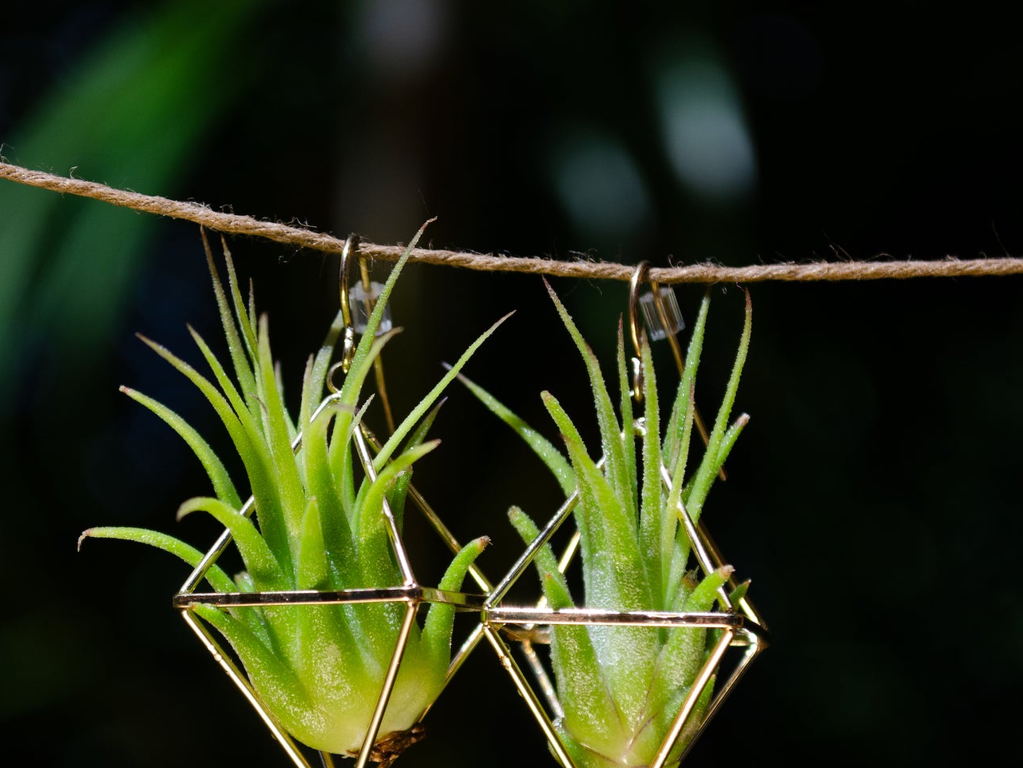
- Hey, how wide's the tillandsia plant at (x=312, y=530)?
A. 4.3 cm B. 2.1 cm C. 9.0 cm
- A
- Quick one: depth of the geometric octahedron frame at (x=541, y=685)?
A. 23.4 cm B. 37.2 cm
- A
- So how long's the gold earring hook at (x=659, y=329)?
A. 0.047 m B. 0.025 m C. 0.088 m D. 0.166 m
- B
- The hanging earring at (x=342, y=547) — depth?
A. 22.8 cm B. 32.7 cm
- A
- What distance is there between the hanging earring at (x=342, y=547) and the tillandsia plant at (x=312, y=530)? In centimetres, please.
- 0.6 cm
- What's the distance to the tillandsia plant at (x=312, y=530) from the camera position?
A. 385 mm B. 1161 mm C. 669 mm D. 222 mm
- D
